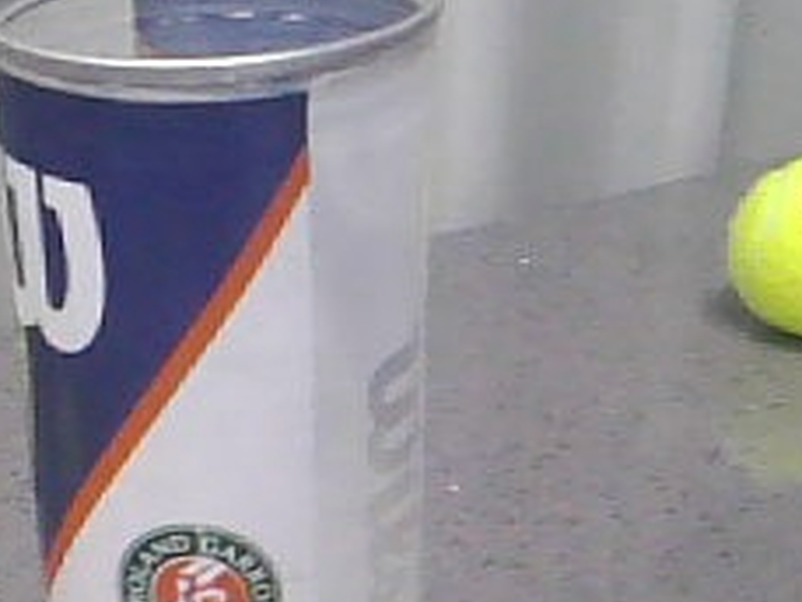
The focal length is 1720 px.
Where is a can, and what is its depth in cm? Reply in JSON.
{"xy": [208, 103], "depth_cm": 24.8}
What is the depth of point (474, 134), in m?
0.739
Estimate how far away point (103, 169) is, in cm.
25.7
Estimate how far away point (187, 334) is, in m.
0.268
